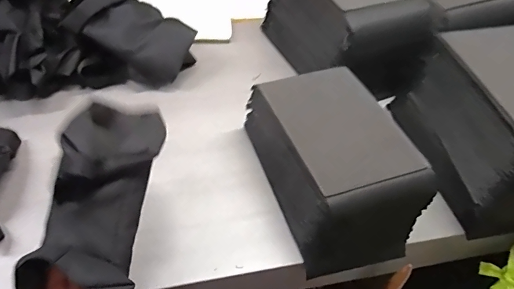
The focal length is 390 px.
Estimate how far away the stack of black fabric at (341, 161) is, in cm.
60.0
